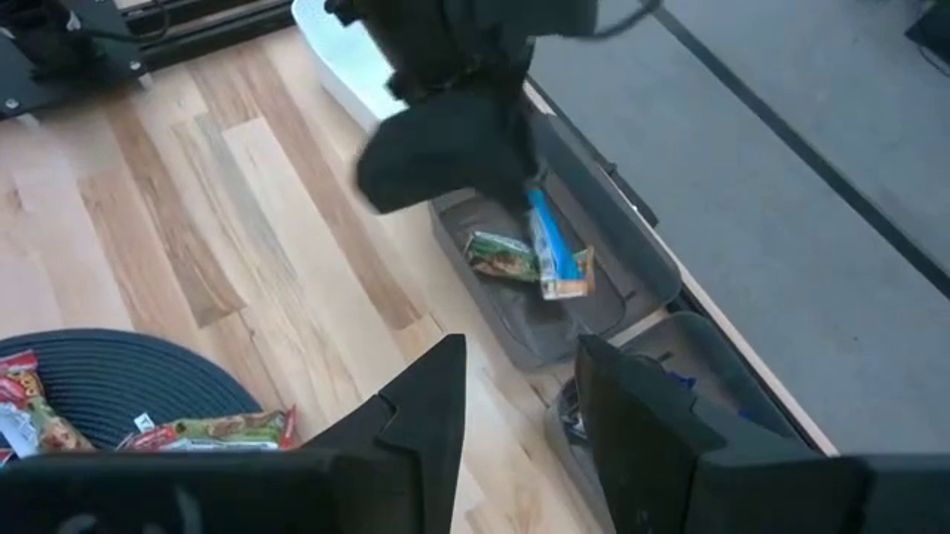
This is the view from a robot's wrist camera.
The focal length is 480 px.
In the photo, the blue bar @ (549, 252) is found to the right of the gripper.
The green-tan bar @ (505, 257) sits 31.6cm from the gripper's fingertips.
